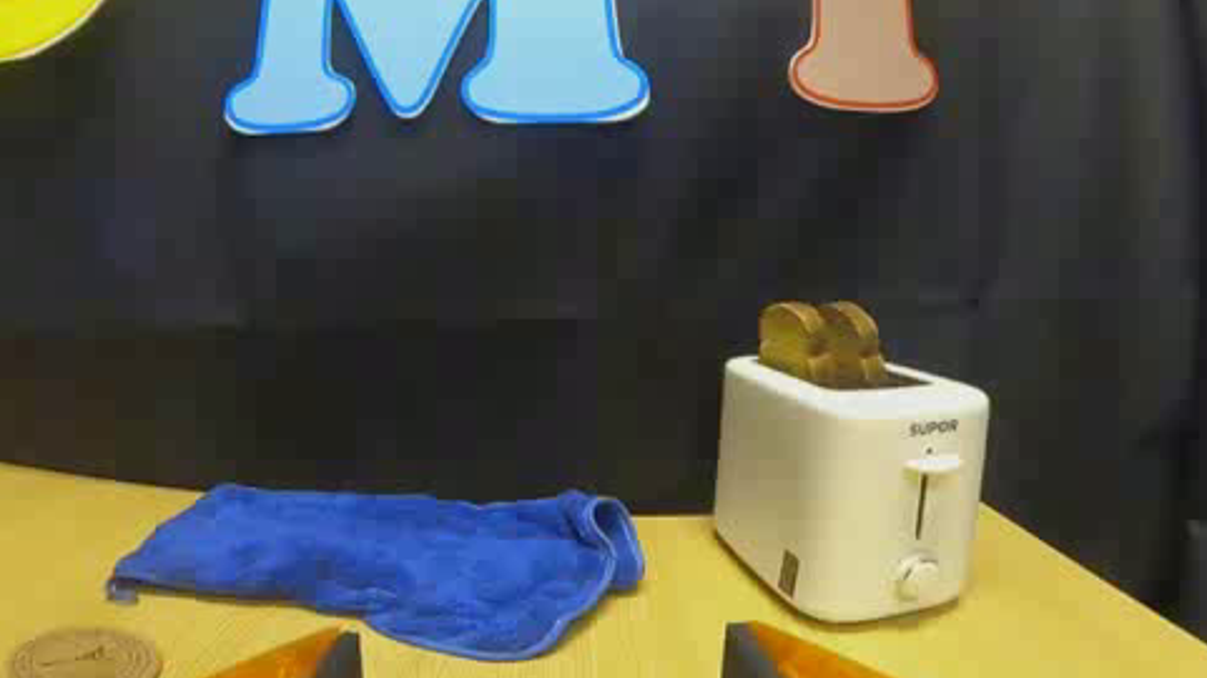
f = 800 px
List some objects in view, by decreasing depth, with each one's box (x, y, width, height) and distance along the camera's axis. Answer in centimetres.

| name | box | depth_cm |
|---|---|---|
| blue towel | [108, 485, 537, 175] | 49.4 |
| white toaster | [713, 357, 276, 266] | 41.9 |

